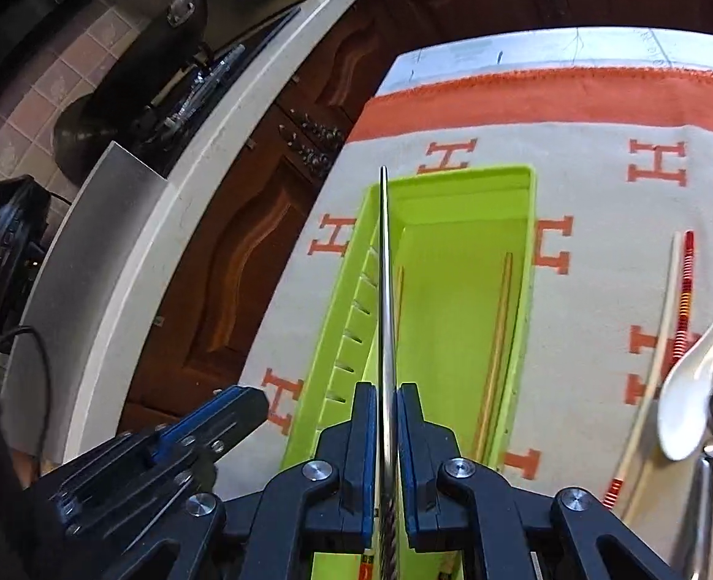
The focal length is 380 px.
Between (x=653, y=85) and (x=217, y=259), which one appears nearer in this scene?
(x=653, y=85)

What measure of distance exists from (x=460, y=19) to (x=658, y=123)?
1.887ft

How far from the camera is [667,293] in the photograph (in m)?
0.161

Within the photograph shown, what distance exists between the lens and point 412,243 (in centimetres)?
27.7

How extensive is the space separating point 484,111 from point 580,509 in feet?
1.096

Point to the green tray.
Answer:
[526,202]

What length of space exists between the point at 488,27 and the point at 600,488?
0.781 metres

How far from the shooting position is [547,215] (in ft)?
0.748

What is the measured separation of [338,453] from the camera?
0.291ft

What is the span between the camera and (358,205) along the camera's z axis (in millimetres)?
334

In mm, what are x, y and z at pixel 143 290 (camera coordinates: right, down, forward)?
(-216, -2, 337)

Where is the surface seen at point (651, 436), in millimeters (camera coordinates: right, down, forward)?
(150, 74, 137)

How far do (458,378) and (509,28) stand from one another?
2.315 ft

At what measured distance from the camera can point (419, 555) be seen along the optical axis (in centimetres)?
17.2

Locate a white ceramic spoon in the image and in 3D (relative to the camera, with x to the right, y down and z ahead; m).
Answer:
(697, 393), at (0.170, 0.050, 0.125)

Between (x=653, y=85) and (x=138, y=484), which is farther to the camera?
(x=653, y=85)

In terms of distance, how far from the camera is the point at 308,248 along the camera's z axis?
0.344 meters

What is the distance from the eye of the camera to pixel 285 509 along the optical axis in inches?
2.59
